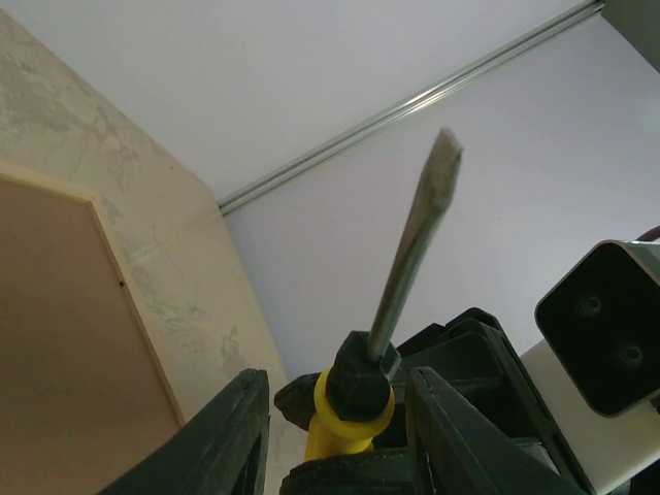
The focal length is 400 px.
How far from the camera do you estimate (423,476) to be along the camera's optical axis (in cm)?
8.2

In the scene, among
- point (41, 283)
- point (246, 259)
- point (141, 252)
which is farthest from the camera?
point (246, 259)

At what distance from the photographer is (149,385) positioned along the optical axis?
0.341 meters

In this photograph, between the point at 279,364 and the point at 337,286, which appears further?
the point at 337,286

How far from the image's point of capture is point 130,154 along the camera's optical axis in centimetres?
56.0

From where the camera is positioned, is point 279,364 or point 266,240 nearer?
point 279,364

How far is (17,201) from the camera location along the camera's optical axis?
303 millimetres

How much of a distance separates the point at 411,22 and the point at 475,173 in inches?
12.50

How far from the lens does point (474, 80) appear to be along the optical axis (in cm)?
89.5

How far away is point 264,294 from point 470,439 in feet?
2.640

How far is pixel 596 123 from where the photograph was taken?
813 millimetres

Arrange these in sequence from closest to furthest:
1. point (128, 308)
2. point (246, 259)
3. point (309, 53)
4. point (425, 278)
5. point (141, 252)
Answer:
point (128, 308) < point (141, 252) < point (309, 53) < point (425, 278) < point (246, 259)

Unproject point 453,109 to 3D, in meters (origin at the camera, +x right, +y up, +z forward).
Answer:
(0.268, 0.306, 0.885)

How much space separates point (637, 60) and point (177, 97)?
3.011 feet

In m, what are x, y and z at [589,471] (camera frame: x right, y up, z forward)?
(0.086, -0.074, 0.132)

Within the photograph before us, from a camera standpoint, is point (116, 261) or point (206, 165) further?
point (206, 165)

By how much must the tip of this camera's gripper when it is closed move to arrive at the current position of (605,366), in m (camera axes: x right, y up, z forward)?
(0.084, -0.003, 0.029)

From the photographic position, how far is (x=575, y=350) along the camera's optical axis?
13.4 cm

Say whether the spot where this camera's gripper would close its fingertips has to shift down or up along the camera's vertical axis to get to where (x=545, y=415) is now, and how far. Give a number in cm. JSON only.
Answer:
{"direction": "down", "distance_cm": 2.5}

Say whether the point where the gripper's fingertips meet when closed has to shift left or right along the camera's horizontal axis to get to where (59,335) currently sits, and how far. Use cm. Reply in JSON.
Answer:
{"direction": "left", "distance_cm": 19.0}

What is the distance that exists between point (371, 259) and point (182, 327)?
45.3cm

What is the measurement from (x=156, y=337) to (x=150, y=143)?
40.0 cm

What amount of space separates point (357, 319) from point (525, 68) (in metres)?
0.659

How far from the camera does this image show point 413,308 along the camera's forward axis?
0.780 m

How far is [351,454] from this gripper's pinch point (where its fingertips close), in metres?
0.020

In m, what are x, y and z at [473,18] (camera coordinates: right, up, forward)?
(0.273, 0.443, 0.766)

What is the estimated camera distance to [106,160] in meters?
0.486
